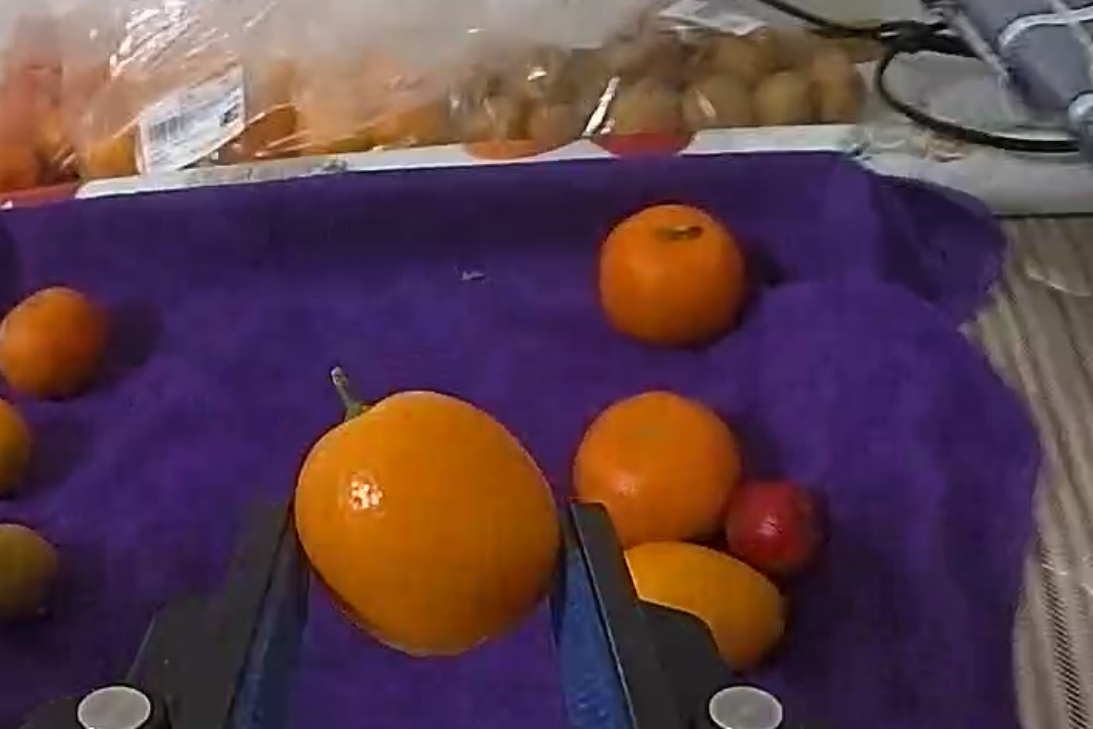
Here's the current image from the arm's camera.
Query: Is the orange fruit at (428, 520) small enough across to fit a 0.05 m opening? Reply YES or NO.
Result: YES
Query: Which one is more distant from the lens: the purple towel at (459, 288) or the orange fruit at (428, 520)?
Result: purple towel
